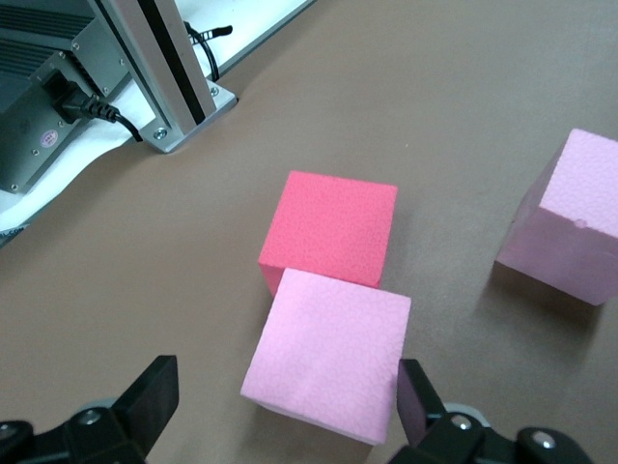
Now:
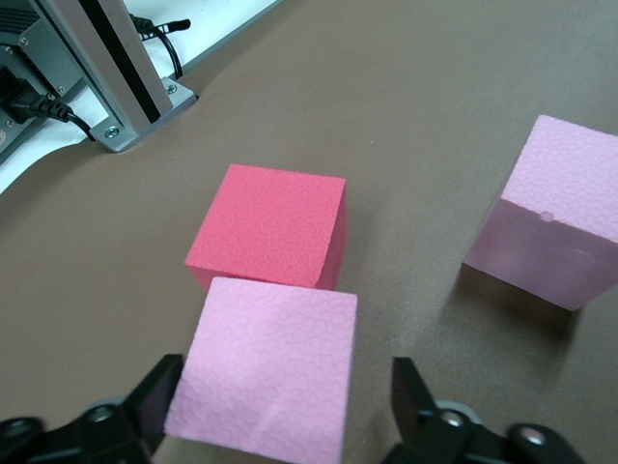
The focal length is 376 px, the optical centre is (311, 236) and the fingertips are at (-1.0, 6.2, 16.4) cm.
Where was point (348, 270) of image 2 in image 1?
[390, 266]
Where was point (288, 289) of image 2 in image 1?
[350, 286]
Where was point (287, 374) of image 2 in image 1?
[346, 359]
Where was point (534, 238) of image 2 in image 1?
[567, 242]
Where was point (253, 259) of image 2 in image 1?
[320, 259]
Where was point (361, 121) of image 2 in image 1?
[396, 125]
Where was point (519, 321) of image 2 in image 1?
[547, 314]
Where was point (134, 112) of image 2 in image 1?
[183, 114]
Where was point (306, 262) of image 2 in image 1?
[368, 262]
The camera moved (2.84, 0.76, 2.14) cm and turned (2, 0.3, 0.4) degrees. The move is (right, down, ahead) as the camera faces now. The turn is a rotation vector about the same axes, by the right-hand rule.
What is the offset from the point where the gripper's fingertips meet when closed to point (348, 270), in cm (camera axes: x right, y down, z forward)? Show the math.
In image 1: (390, 266)
Lens distortion: small
With the camera's turn undone = (390, 266) rotated by (-2, -0.3, -0.4) degrees = (388, 279)
Disparity in x = 388 - 348 = 40 px
Pixels from centre = 388 - 311 = 77 px
Depth = (focal length × move right - pixels from centre × move ahead) / disparity = (376 × 2.84 - 77 × 2.14) / 40 = (1067.84 - 164.78) / 40 = 903.06 / 40 = 22.6 cm
Right of the camera = (x - centre x) × depth / focal length = (348 - 311) × 22.6 / 376 = 2.2 cm
Down from the camera = (y - centre y) × depth / focal length = (270 - 236) × 22.6 / 376 = 2.0 cm
From the fingertips = (right, down, depth) - fingertips = (2.2, 2.0, 22.6) - (-1.0, 6.2, 16.4) = (3.2, -4.2, 6.2) cm
Would closing now pinch that exact spot? no
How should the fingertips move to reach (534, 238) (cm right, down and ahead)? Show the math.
In image 1: (567, 242)
Lens distortion: small, but the point shifts too little to triangulate reliably
Estimated depth ≈ 16.7 cm
Right of the camera = (x - centre x) × depth / focal length = (534 - 311) × 16.7 / 376 = 9.9 cm
Down from the camera = (y - centre y) × depth / focal length = (238 - 236) × 16.7 / 376 = 0.1 cm
From the fingertips = (right, down, depth) - fingertips = (9.9, 0.1, 16.7) - (-1.0, 6.2, 16.4) = (10.9, -6.1, 0.3) cm
Would closing now pinch that exact spot? no
